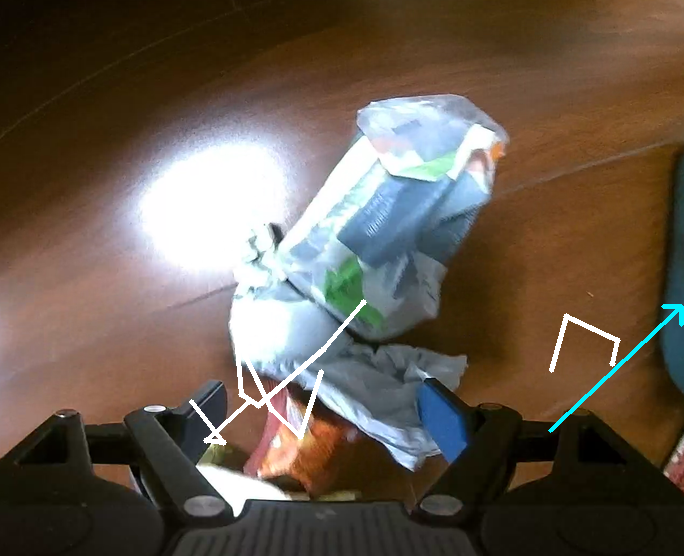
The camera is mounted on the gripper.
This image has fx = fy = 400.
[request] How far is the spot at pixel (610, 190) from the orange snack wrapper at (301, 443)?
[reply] 226 mm.
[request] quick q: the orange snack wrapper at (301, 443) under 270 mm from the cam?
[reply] Yes.
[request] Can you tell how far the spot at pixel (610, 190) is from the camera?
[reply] 197 mm.
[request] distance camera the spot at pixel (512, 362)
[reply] 204 mm.
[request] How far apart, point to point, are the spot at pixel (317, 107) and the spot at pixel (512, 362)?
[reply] 168 mm.
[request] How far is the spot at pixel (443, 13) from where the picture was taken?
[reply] 176 mm.
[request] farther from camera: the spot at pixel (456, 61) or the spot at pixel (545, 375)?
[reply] The spot at pixel (545, 375).
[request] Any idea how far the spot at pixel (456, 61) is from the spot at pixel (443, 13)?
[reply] 30 mm.
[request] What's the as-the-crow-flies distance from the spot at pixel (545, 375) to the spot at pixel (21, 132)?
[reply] 331 mm.
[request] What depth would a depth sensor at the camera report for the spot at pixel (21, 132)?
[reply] 158 mm.
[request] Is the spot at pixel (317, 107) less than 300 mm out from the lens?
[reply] Yes.
